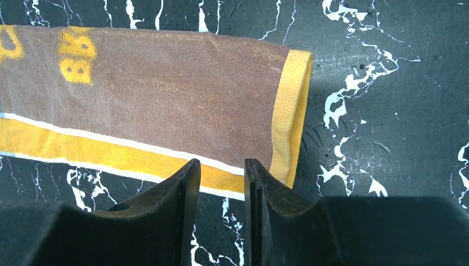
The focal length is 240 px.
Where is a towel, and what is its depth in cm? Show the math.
Pixel: (128, 102)
Opposite edges: (137, 178), (158, 31)
Span in pixels = √((158 - 137)² + (178 - 31)²) = 148 px
Real span ≈ 14.3 cm
Distance from the camera = focal length · real span / span in pixels = 240 · 14.3 / 148 = 23.2 cm
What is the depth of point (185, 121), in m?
0.212
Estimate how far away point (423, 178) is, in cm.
17.5
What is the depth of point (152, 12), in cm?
21.0
